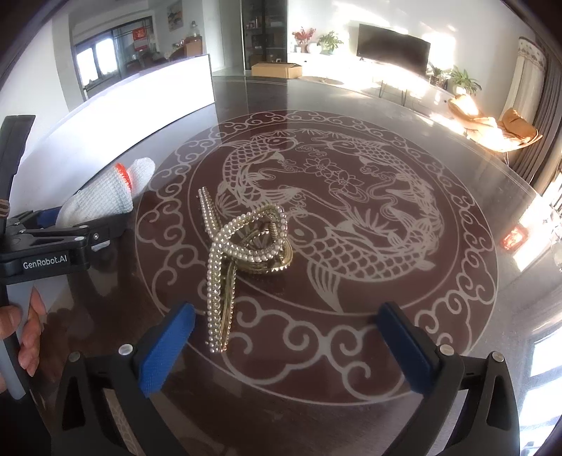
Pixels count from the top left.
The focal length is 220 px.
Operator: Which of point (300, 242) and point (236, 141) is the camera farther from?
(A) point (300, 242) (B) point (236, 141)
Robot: (B) point (236, 141)
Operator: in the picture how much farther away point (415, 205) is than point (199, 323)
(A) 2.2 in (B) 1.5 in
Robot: (A) 2.2 in
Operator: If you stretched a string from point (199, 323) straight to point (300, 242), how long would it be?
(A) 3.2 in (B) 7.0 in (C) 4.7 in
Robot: (A) 3.2 in
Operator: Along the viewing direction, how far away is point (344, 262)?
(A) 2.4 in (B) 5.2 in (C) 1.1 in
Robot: (B) 5.2 in
